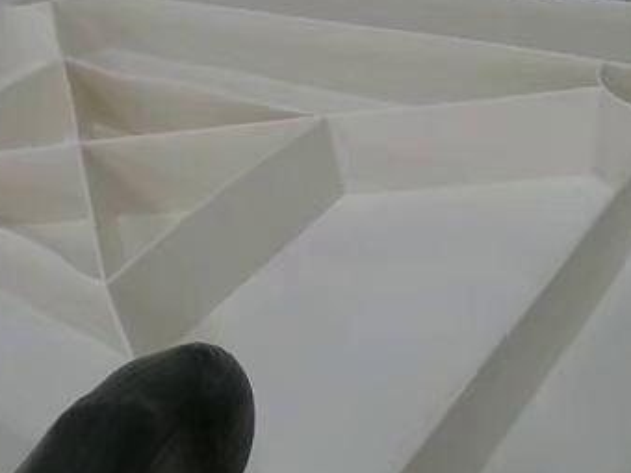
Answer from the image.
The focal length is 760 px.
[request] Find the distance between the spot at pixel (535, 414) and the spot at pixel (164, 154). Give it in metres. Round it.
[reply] Roughly 0.17 metres.
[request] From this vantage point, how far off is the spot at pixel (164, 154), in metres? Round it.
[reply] Roughly 0.28 metres.
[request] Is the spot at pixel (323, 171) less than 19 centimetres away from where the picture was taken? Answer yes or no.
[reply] No.
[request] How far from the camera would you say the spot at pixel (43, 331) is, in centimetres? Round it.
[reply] Roughly 23 centimetres.
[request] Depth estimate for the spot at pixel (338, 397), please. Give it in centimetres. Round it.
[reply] Roughly 20 centimetres.
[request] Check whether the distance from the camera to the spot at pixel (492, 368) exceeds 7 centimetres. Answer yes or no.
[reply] Yes.
